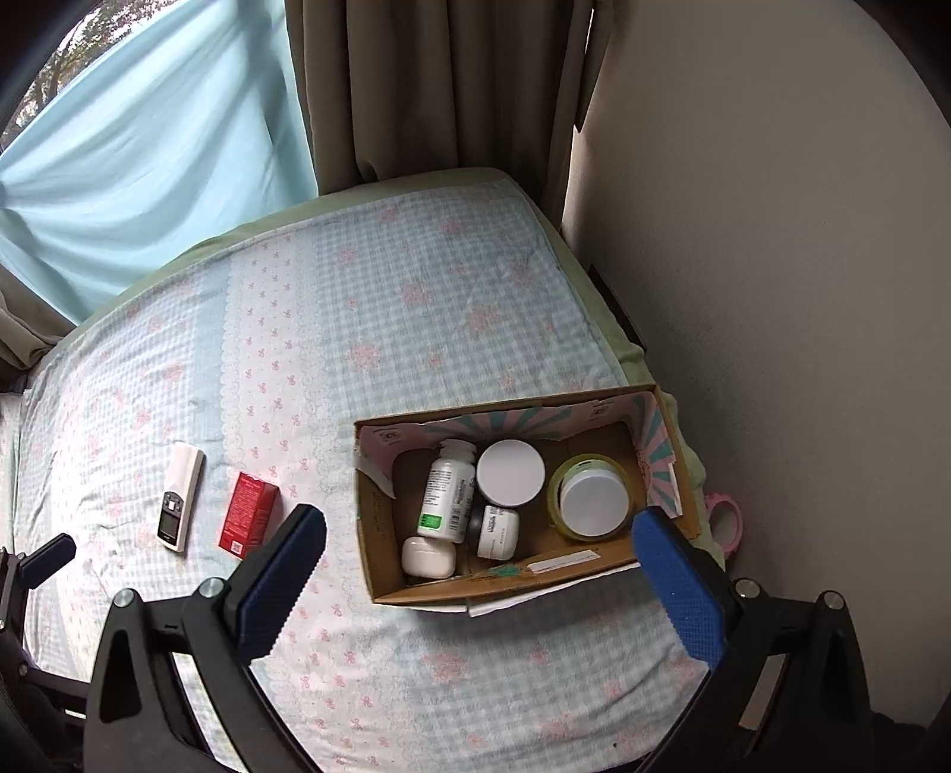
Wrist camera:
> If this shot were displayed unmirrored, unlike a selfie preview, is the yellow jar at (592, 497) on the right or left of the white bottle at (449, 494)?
right
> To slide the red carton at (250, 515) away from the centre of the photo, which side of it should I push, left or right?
right
